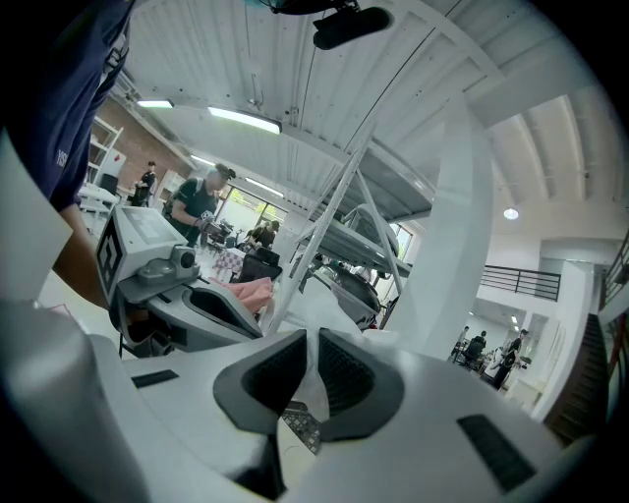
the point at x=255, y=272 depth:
174.3 centimetres.
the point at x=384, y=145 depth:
58.3 centimetres.
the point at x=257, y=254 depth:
174.8 centimetres.
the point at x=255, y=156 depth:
290.8 centimetres.
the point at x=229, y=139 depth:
248.5 centimetres.
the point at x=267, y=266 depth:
176.9 centimetres.
